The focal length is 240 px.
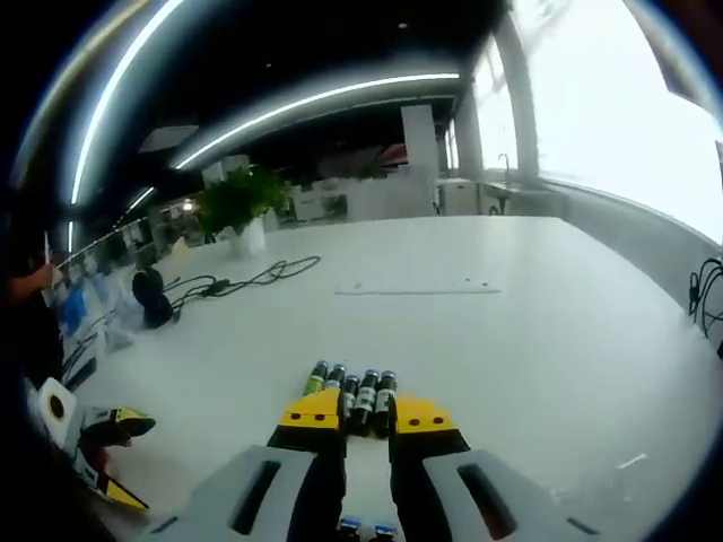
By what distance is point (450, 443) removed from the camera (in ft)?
0.21

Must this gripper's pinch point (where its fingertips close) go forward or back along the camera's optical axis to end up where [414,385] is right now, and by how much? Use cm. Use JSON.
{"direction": "forward", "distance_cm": 9.8}

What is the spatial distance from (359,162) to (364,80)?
6.268ft

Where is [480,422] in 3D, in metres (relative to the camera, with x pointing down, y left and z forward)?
(0.129, -0.095, 0.169)

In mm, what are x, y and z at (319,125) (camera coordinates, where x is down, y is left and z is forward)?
(-3237, 1170, 4265)

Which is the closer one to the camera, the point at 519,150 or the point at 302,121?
the point at 519,150

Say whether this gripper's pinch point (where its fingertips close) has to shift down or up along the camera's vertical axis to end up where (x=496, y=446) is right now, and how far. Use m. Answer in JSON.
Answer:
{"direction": "down", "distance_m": 0.085}

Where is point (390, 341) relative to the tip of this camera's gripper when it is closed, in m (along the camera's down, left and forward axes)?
(0.026, -0.009, 0.168)

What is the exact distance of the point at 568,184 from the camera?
1038mm

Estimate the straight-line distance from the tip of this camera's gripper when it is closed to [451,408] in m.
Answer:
0.11

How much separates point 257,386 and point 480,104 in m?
3.93

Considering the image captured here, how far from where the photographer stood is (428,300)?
36.9 centimetres

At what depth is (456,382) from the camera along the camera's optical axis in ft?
0.72

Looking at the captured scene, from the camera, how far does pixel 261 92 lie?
2497mm

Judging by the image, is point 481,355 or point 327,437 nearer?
point 327,437

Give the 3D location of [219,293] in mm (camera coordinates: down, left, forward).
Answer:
(38, 383, 505)

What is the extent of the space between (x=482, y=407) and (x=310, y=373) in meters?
0.19

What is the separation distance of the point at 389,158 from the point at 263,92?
9.492ft

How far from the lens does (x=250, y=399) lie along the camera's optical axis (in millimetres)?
222

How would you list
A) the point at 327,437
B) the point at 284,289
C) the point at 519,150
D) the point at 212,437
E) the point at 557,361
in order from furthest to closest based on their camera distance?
the point at 519,150, the point at 284,289, the point at 557,361, the point at 212,437, the point at 327,437

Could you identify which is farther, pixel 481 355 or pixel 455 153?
pixel 455 153

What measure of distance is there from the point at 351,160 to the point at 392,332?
16.477 feet

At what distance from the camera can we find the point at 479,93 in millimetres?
2454

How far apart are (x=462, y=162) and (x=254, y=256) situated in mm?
4891

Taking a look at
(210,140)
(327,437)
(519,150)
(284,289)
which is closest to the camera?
(327,437)

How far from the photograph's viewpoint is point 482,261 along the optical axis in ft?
1.55

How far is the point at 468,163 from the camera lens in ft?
12.98
